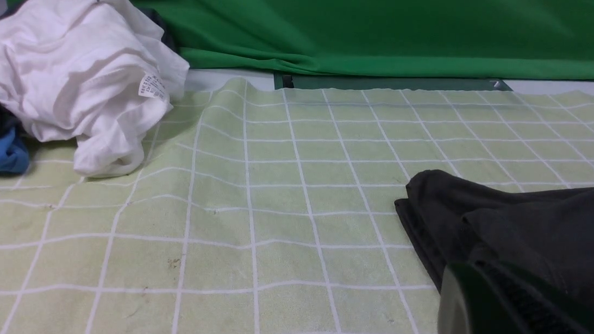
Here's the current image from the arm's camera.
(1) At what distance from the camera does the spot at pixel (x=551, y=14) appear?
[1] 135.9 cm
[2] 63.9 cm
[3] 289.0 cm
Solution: [2]
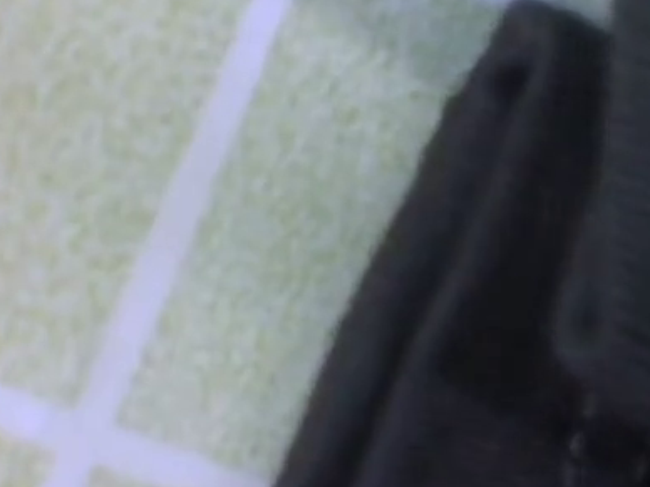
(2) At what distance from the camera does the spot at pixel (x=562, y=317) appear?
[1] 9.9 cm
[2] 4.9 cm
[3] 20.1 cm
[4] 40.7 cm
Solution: [1]
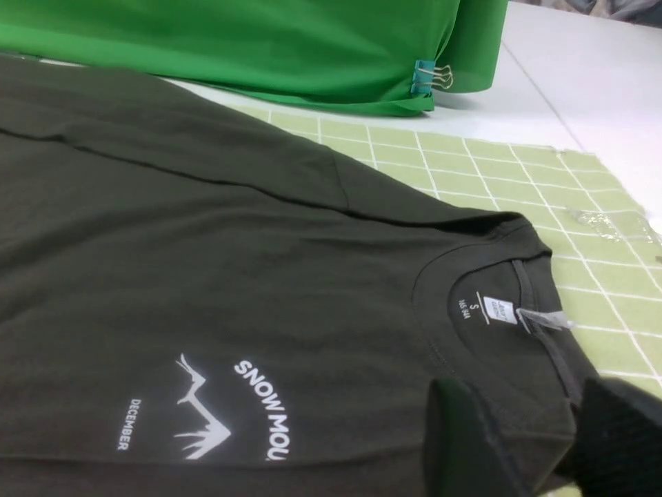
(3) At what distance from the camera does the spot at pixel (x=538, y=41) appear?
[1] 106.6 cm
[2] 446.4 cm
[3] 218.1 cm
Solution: [1]
